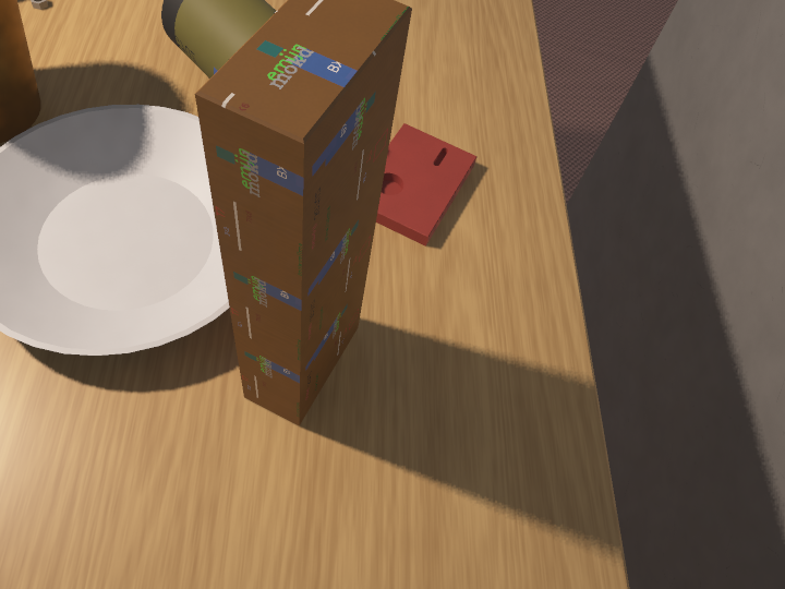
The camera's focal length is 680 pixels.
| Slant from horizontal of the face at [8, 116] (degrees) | 83 |
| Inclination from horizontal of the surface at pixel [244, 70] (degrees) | 0 |
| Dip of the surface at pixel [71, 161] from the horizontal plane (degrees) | 33 |
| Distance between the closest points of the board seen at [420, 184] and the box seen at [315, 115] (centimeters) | 6.9 |
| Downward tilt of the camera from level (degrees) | 58 |
